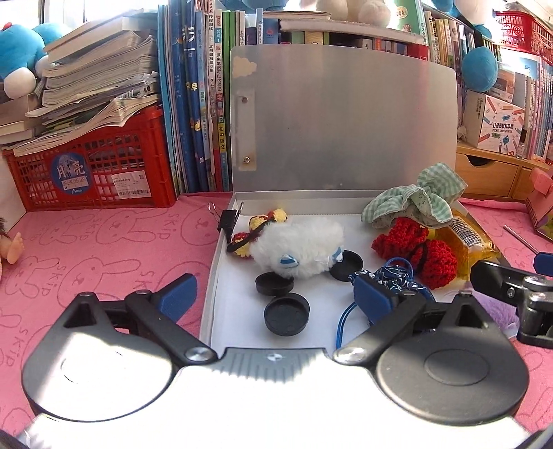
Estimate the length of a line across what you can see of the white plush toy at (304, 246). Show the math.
True size ≈ 8.2 cm
Edge pixels: (254, 259), (343, 237)
Size in the image = sqrt((343 - 254)^2 + (259 - 237)^2) = 92 px
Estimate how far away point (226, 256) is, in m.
0.244
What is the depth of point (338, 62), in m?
0.274
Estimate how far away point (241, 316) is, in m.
0.198
